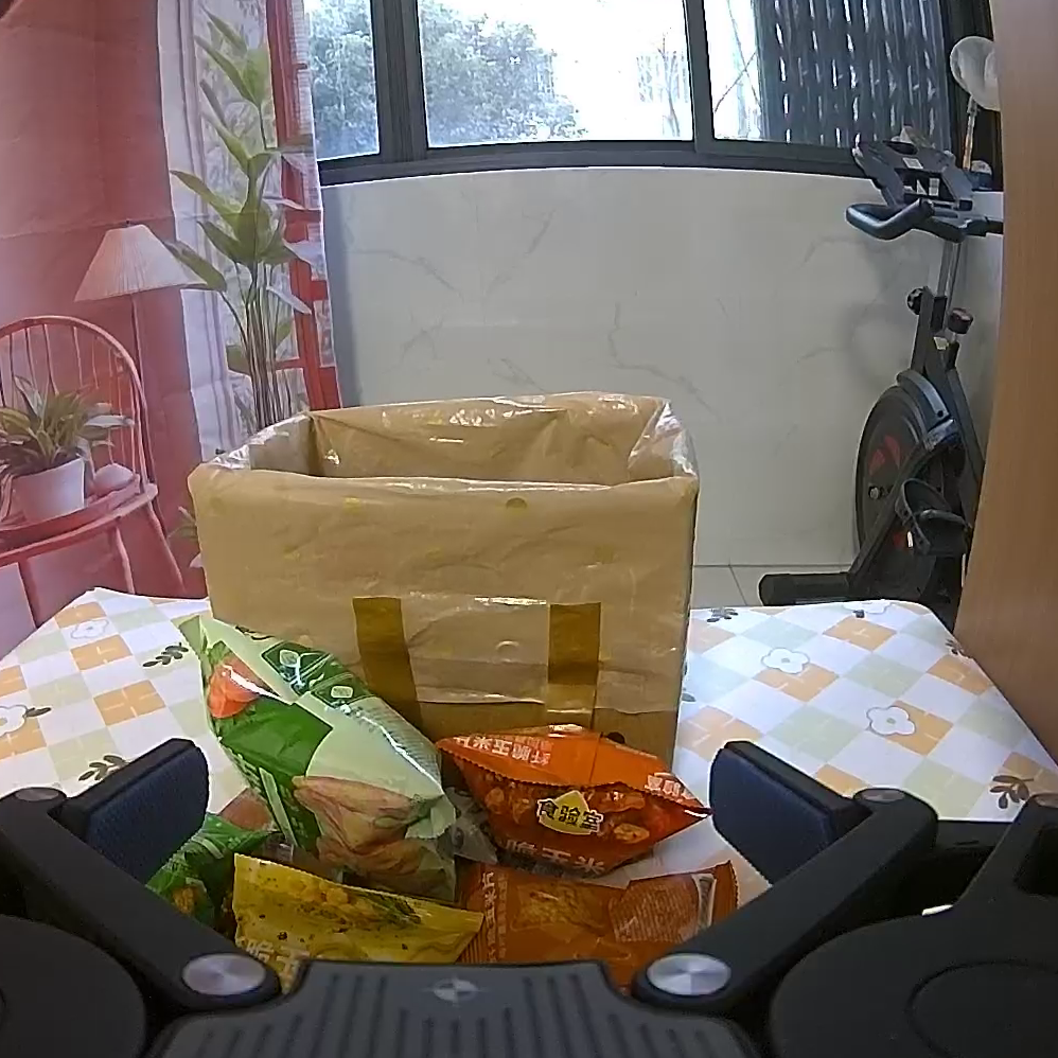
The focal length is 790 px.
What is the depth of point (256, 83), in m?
1.354
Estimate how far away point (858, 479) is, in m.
1.681
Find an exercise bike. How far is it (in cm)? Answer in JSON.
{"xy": [918, 444], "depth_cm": 132.5}
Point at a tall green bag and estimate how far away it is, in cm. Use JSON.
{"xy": [324, 752], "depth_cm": 34.2}
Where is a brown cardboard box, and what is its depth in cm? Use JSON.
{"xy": [452, 571], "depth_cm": 43.5}
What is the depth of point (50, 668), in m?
0.696
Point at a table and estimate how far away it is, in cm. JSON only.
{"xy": [865, 699], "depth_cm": 56.2}
